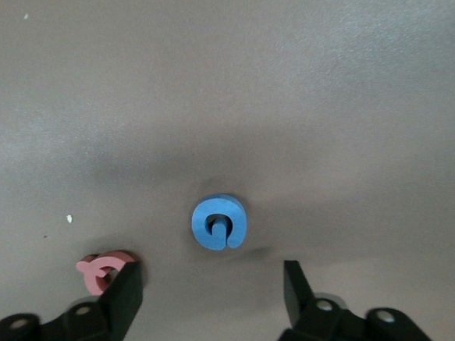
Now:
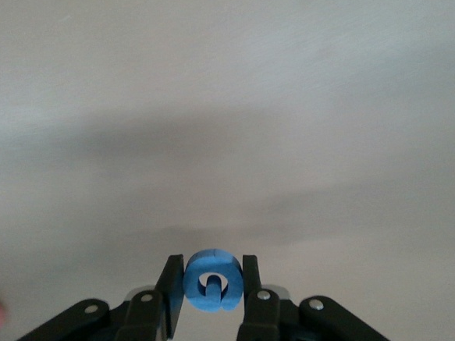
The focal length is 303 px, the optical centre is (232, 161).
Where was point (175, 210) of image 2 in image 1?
[361, 113]
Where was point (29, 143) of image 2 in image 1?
[169, 45]
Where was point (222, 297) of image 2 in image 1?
moved
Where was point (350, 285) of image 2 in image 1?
out of view
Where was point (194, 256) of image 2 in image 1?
moved
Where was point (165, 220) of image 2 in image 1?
[348, 129]
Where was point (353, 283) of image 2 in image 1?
out of view
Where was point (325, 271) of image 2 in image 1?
out of view
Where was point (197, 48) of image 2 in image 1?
out of view
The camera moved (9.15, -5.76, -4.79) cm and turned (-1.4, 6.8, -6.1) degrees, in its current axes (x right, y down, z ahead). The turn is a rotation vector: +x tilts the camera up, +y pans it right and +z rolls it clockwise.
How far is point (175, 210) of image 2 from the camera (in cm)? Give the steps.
Same point in image 1: (361, 113)
Lens distortion: small
Corrected for the turn = (361, 113) rotated by (1.4, -6.8, 6.1) degrees = (325, 119)
Parallax in x = 325 - 175 = 150 px
Pixels from centre = 325 - 232 = 93 px
Depth = (focal length * move right - pixels from centre * move ahead) / parallax = (303 * 9.15 - 93 * (-4.79)) / 150 = (2772.45 - (-445.47)) / 150 = 3217.92 / 150 = 21.5 cm
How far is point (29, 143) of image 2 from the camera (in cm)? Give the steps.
Same point in image 1: (169, 45)
Lens distortion: small
Corrected for the turn = (169, 45) rotated by (1.4, -6.8, 6.1) degrees = (143, 24)
Parallax in y = 24 - 143 = -119 px
Pixels from centre = 24 - 161 = -137 px
Depth = (focal length * move down - pixels from centre * move ahead) / parallax = (303 * (-5.76) - (-137) * (-4.79)) / (-119) = (-1745.28 - 656.23) / (-119) = -2401.51 / (-119) = 20.2 cm
